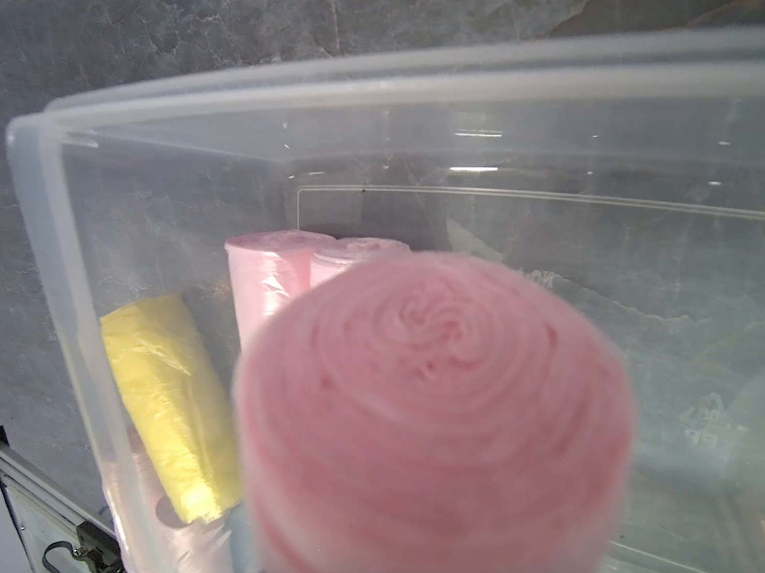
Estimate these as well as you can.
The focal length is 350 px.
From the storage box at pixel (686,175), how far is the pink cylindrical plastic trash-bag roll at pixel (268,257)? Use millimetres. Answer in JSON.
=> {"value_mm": 161}
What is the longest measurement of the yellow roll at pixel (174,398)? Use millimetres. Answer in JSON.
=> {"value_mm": 134}
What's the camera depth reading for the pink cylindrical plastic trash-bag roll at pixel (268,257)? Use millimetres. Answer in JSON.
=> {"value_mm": 144}
